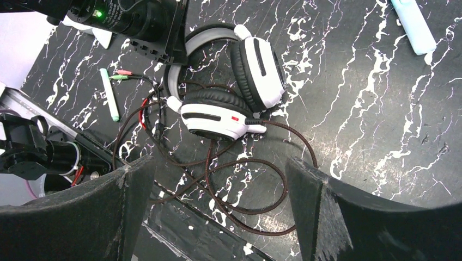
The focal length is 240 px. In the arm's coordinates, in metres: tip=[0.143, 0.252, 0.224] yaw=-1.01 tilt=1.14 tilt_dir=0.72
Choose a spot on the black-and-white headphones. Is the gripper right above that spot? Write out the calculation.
Black-and-white headphones: pixel (214, 111)
Going straight down, the gripper lands at: (274, 177)
Gap right in the image ≈ -0.055 m
Gap up in the image ≈ 0.078 m
Image right, in the arm's axes = (cos(yaw), sin(yaw)) = (cos(-1.01), sin(-1.01)) = (0.532, -0.847)
Image up, in the arm's axes = (-sin(yaw), cos(yaw)) = (0.847, 0.532)
Move = gap right × image right + gap up × image up = -0.055 × (0.532, -0.847) + 0.078 × (0.847, 0.532) = (0.037, 0.088) m
Target = tip + move = (0.143, 0.252) + (0.037, 0.088) = (0.180, 0.340) m
Distance to move = √(0.037² + 0.088²) = 0.095 m
Lined up (within 0.02 m)? 0.095 ≥ 0.02, so no
